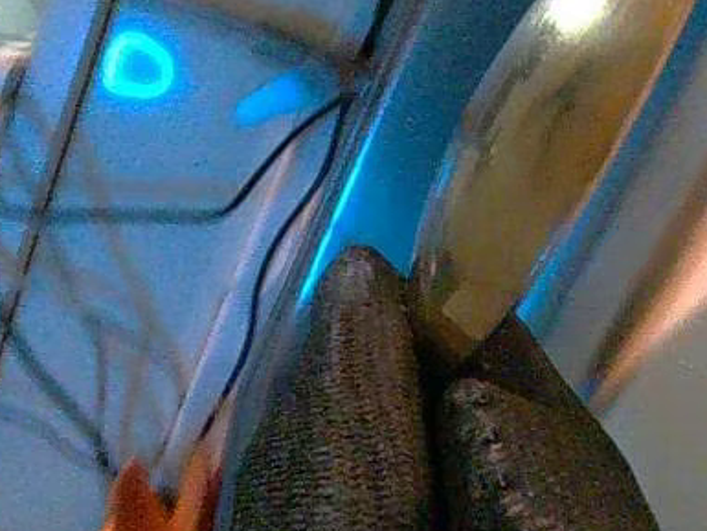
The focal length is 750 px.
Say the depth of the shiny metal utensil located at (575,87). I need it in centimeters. 6.9cm.
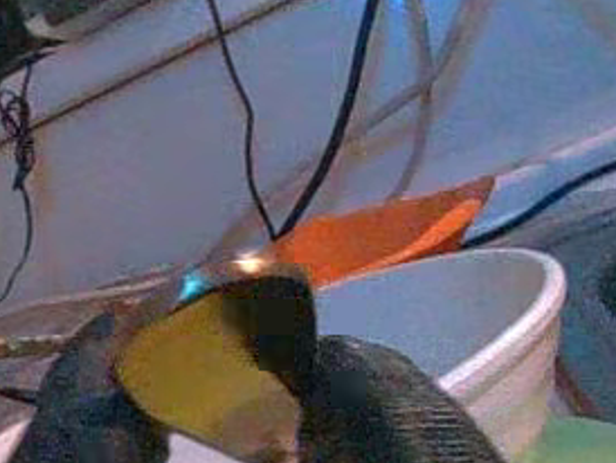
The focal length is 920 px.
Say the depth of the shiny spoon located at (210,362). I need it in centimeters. 8.9cm.
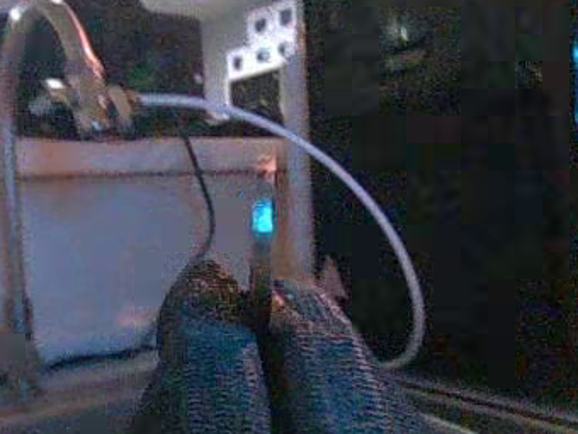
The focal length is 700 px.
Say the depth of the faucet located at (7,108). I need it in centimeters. 55.9cm.
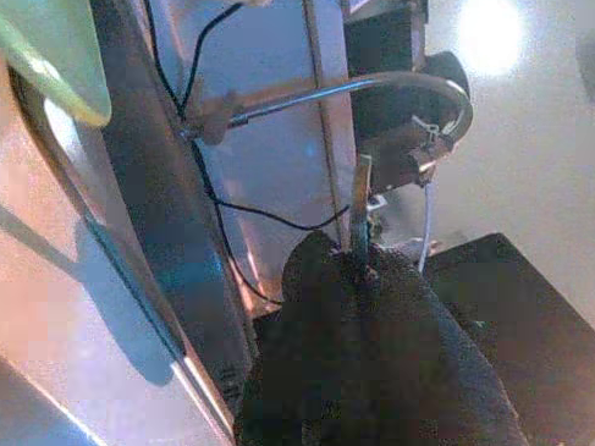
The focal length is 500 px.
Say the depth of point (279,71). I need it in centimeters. 61.3cm.
